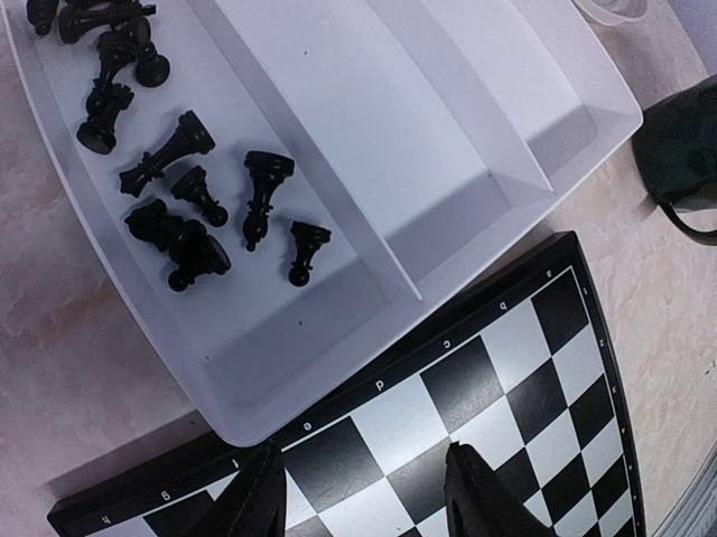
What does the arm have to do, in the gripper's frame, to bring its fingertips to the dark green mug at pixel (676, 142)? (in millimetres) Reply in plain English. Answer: 202 mm right, 78 mm up and 140 mm forward.
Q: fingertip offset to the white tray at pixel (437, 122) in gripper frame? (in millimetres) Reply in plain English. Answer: Shift 37 mm right, 72 mm up and 127 mm forward.
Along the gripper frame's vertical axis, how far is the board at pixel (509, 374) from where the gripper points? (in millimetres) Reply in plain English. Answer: For the arm to point straight at the board at pixel (509, 374), its up/down shift in gripper coordinates is 26 mm down.
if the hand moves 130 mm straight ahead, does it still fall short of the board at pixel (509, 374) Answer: nope
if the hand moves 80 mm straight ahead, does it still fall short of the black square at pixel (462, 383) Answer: nope
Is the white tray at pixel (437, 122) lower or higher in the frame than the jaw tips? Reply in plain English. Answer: The white tray at pixel (437, 122) is higher in the frame.
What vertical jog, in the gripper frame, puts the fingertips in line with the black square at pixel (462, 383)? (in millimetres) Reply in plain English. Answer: The TCP, moving up or down in the tool frame to center on the black square at pixel (462, 383), needs to go 24 mm down.
